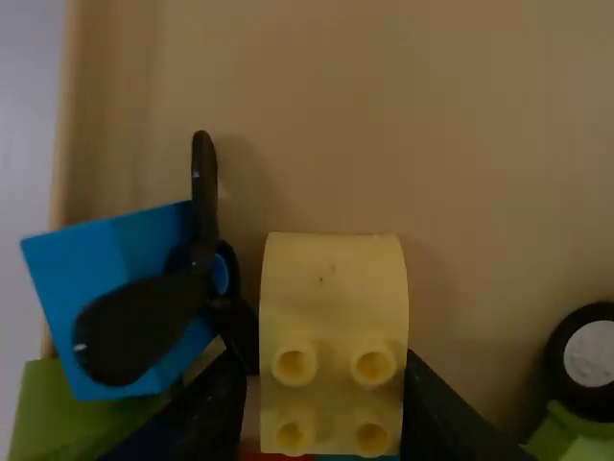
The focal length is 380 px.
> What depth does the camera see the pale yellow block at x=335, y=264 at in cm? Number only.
8.1
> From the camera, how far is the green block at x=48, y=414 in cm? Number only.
7.0
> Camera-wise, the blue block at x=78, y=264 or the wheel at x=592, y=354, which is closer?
blue block
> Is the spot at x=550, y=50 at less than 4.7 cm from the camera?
no
